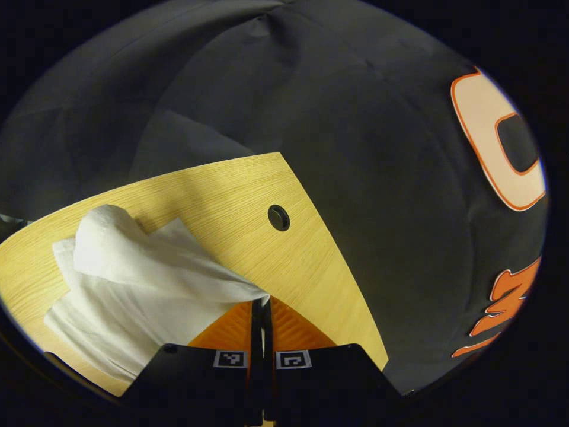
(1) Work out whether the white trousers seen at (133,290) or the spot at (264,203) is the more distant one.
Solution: spot at (264,203)
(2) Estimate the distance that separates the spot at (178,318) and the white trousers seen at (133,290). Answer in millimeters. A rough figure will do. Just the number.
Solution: 56
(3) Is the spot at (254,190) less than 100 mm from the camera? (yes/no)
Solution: no
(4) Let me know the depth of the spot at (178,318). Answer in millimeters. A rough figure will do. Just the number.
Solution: 139
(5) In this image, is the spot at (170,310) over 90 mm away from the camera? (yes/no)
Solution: yes
